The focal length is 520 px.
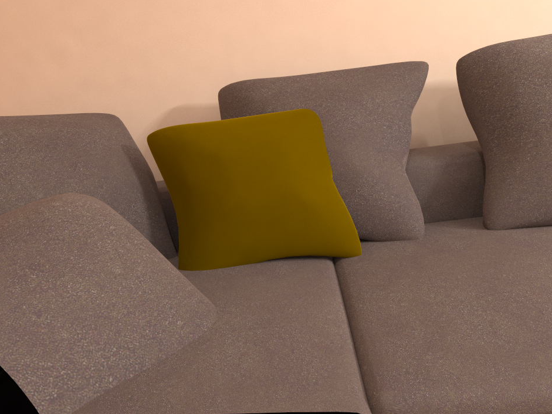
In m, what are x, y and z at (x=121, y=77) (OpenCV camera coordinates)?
(-0.64, -0.54, 2.16)

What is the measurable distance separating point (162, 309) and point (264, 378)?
274 millimetres

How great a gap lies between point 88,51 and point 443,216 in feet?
5.05

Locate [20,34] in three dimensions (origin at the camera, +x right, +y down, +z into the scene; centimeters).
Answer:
(-104, -70, 213)

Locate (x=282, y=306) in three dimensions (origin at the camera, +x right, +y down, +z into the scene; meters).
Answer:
(0.02, 0.24, 1.24)

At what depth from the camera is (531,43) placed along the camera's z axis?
5.34 feet

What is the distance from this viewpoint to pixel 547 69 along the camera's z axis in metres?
1.56

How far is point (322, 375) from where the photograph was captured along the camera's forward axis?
3.17 feet

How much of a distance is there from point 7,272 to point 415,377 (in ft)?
2.57

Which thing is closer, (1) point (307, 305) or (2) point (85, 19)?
(1) point (307, 305)

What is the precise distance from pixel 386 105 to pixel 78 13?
1296mm

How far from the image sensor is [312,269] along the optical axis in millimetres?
1487

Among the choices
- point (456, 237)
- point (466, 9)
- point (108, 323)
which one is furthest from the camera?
point (466, 9)

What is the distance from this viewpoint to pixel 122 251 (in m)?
1.13

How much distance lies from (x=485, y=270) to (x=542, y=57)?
0.74 meters

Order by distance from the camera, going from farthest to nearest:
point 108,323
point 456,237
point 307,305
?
1. point 456,237
2. point 307,305
3. point 108,323

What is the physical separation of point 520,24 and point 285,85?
3.35 feet

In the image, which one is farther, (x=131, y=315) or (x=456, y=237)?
(x=456, y=237)

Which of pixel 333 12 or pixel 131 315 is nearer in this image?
pixel 131 315

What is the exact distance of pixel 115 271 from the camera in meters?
1.08

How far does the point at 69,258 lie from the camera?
1.05m

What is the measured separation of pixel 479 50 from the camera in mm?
1693

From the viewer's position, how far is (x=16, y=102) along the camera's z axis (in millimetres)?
2198
